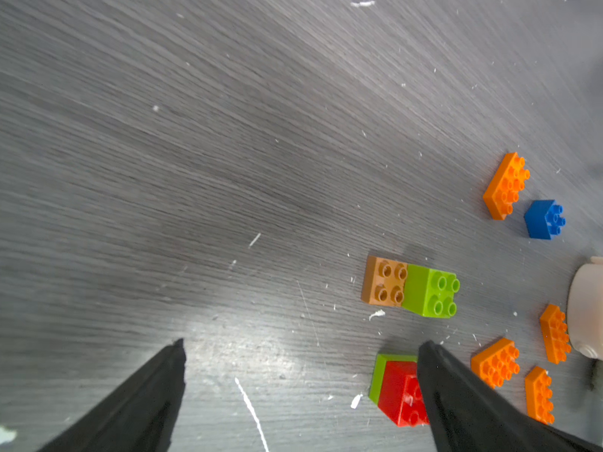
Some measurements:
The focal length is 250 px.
Estimate depth: the surface at (426, 171).
Answer:
21.7 cm.
Estimate depth: the surface at (447, 201).
Answer:
23.2 cm.
Estimate depth: the surface at (345, 128).
Answer:
17.6 cm.
Estimate depth: the surface at (524, 221).
Answer:
30.2 cm.
Estimate depth: the surface at (432, 349).
Answer:
8.8 cm.
Estimate depth: the surface at (49, 211).
Answer:
10.6 cm.
